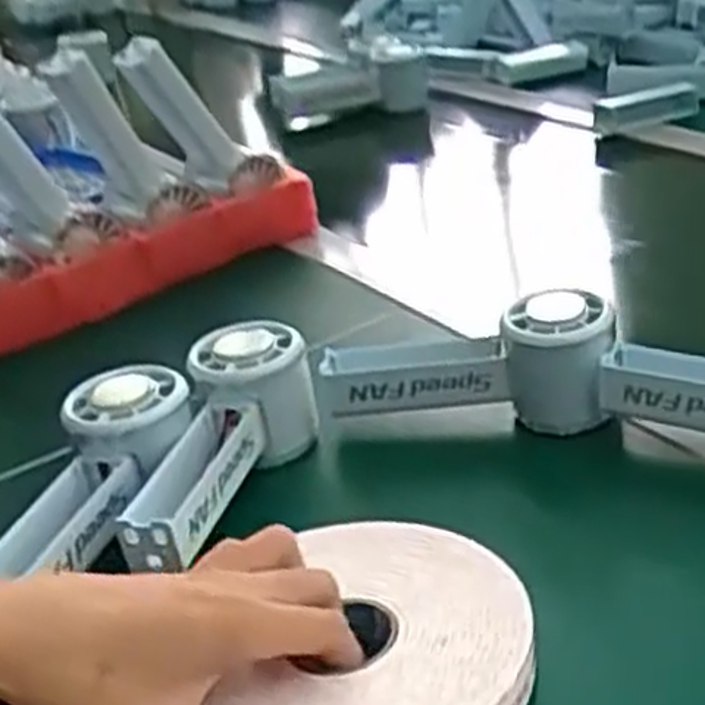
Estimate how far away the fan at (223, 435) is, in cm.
50.4
